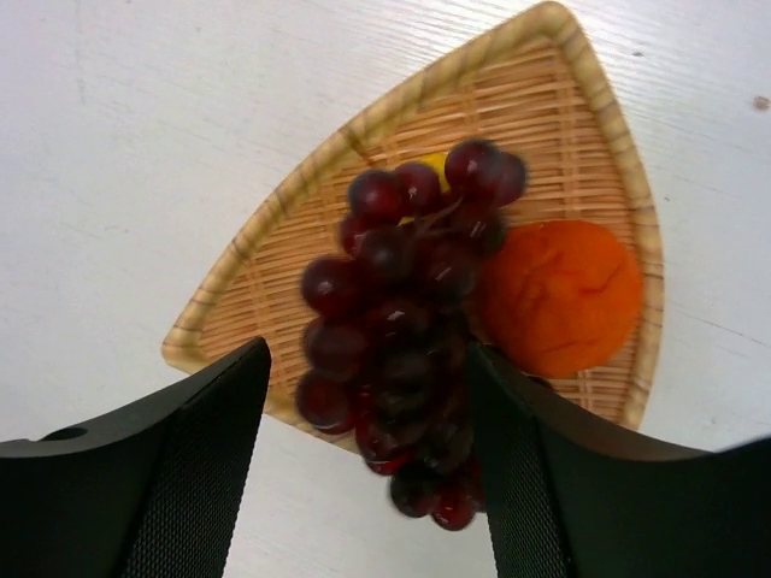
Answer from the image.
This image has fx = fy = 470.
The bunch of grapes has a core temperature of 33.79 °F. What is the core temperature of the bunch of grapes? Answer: The core temperature of the bunch of grapes is 33.79 °F.
Is the light-brown woven fruit bowl seen at column 277, row 230 right of the gripper or left of it? Answer: left
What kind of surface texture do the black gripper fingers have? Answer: Fine ridges or a dotted grid
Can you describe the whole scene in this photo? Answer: A bunch of dark red grapes lies over a tan woven basket on a pale surface, with a round orange object beside the grapes and a bit of something yellow behind them. Two black gripper fingers reach in from the bottom of the view, on either side of the lower grapes.
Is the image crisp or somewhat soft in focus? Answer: Somewhat soft
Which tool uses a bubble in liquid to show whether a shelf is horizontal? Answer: A spirit level
